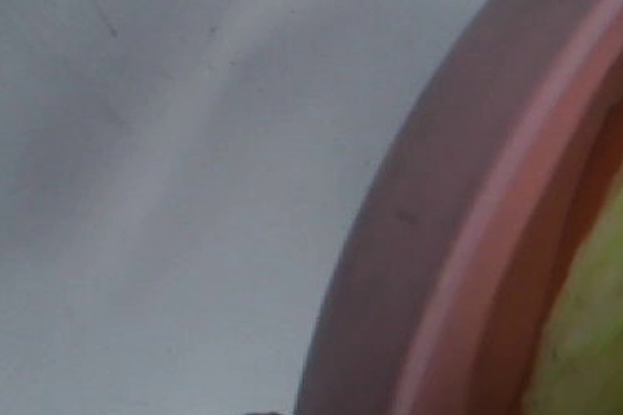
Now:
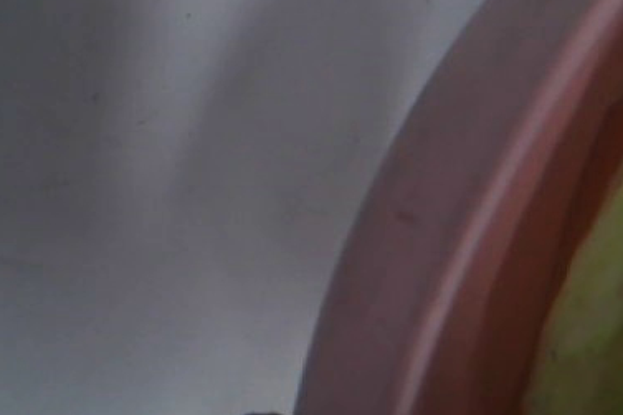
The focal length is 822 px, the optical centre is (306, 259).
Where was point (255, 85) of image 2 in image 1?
[308, 87]
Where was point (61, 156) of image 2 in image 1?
[164, 62]
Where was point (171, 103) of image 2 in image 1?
[249, 67]
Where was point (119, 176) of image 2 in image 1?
[195, 98]
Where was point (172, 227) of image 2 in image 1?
[215, 156]
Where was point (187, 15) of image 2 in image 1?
[282, 15]
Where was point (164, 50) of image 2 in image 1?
[258, 29]
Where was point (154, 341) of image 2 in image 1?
[168, 236]
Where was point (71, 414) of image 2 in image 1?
[88, 257]
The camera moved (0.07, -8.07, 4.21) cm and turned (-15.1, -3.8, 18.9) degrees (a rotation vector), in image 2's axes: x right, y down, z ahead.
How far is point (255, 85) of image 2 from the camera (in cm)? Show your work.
In image 1: (308, 87)
Lens distortion: small
Corrected for the turn = (308, 87) rotated by (15.1, 3.8, -18.9) degrees = (266, -154)
Disparity in y = -154 − 85 = -239 px
Pixels from centre = -154 − 259 = -413 px
Depth = (focal length × move down − pixels from centre × move ahead) ÷ disparity = (822 × (-8.07) − (-413) × 4.21) ÷ (-239) = (-6633.54 − (-1738.73)) ÷ (-239) = -4894.81 ÷ (-239) = 20.5 cm
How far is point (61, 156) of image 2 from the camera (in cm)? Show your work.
In image 1: (164, 62)
Lens distortion: small
Corrected for the turn = (164, 62) rotated by (15.1, 3.8, -18.9) degrees = (110, -125)
Disparity in y = -125 − 156 = -281 px
Pixels from centre = -125 − 259 = -384 px
Depth = (focal length × move down − pixels from centre × move ahead) ÷ disparity = (822 × (-8.07) − (-384) × 4.21) ÷ (-281) = (-6633.54 − (-1616.64)) ÷ (-281) = -5016.9 ÷ (-281) = 17.9 cm
